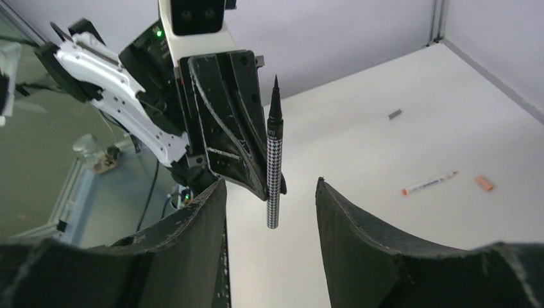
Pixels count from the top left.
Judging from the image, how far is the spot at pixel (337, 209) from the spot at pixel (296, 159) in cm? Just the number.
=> 59.7
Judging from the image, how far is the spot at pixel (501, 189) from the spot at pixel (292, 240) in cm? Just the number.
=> 40.2
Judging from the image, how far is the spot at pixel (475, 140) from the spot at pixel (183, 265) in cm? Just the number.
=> 67.9
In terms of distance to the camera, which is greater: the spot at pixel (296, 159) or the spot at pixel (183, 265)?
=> spot at pixel (296, 159)
